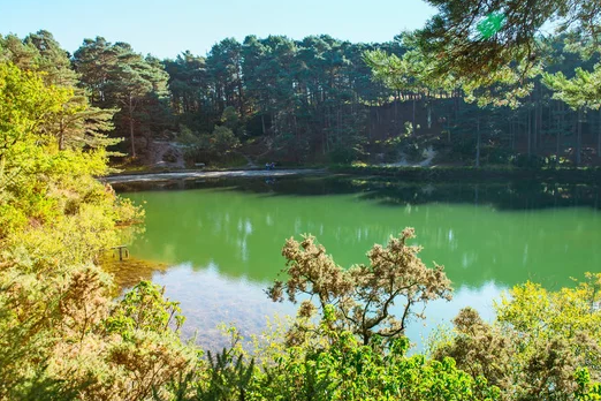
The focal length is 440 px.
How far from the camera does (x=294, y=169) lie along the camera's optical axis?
45.9 meters

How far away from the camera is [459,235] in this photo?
21693mm

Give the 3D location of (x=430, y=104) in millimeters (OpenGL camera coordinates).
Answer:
(14415, 10741, -49681)

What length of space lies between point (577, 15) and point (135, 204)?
2789 cm

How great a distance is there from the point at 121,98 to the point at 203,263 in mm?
34670

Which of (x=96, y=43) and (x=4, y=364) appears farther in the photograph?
(x=96, y=43)

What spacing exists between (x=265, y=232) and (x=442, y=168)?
22763 millimetres

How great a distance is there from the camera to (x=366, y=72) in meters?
48.1

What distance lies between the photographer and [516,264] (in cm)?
1682

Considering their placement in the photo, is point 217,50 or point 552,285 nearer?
point 552,285

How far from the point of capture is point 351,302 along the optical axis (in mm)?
8203

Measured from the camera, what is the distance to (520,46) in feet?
19.7

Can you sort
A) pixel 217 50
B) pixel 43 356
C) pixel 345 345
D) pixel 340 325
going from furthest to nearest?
1. pixel 217 50
2. pixel 340 325
3. pixel 345 345
4. pixel 43 356

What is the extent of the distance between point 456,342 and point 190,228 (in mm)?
18759

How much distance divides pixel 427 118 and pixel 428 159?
26.2 ft

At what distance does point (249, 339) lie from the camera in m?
10.5

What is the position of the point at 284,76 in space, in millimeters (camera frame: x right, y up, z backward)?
(-1694, 13295, -47148)

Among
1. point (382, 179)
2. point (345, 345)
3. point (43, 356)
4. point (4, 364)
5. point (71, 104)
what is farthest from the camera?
point (382, 179)

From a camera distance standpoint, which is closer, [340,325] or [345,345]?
[345,345]

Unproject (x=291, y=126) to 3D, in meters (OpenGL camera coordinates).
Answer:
(-1.03, 8.61, -50.95)

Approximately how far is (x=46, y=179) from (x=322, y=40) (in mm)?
39390

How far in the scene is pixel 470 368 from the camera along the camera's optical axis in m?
6.11

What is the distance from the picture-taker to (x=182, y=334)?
1065 cm
